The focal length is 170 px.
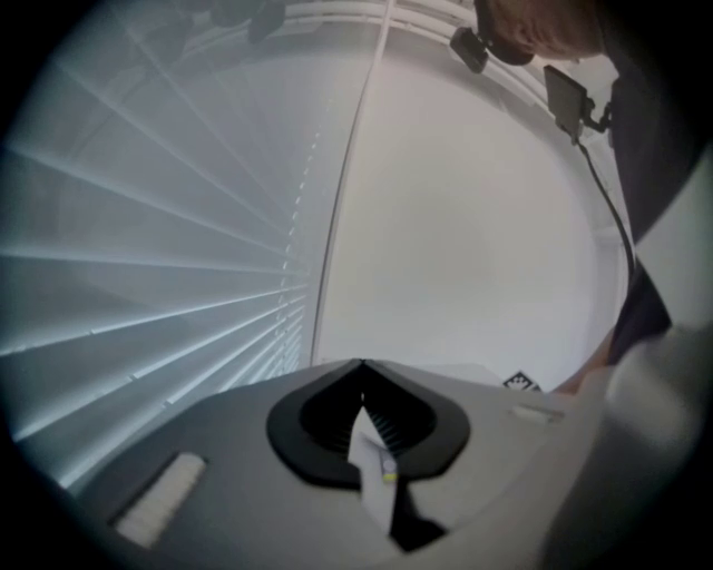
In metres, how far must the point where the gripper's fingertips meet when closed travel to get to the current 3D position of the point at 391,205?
0.637

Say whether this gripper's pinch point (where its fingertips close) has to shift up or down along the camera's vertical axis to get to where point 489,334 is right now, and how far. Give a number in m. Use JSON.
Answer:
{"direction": "down", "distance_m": 0.188}

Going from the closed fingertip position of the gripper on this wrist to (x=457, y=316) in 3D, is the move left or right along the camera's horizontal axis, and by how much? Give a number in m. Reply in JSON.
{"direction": "right", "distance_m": 0.421}

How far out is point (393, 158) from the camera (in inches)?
23.78

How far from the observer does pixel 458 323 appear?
648 millimetres

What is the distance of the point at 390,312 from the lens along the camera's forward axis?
64.7 cm

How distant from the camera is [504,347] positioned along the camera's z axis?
660 mm

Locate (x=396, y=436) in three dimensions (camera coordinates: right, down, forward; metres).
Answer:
(0.022, 0.085, 0.072)

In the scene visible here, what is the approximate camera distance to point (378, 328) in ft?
2.136

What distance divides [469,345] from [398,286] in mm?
444

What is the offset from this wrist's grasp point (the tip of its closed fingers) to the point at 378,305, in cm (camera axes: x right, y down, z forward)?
(7.6, 3.3, 53.5)

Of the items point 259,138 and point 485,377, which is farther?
point 485,377

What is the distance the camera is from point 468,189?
61.3cm

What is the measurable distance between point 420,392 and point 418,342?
659 millimetres

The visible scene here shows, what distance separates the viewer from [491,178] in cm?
61.0

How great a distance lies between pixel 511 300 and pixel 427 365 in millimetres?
529

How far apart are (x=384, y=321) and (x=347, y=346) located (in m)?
0.186

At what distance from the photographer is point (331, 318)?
0.649 metres

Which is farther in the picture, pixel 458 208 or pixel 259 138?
pixel 458 208

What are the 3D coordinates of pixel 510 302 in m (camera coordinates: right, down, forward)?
(0.750, 0.092, 0.647)

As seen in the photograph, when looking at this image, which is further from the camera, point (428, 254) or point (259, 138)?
point (428, 254)

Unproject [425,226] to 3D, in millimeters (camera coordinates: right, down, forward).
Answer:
(273, -227, 624)

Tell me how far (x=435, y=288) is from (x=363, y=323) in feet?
1.044

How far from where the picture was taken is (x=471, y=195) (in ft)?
2.016

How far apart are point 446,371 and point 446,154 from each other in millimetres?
995
